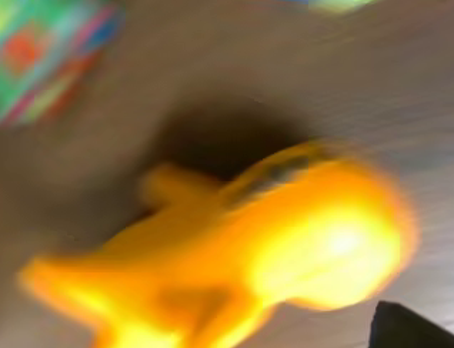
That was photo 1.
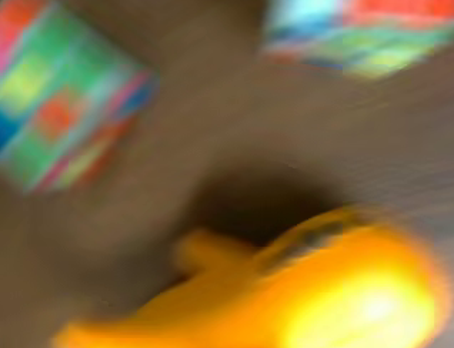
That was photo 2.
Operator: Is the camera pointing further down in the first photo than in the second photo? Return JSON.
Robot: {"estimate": "yes"}
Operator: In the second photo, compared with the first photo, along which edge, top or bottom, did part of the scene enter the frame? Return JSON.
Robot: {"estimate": "top"}
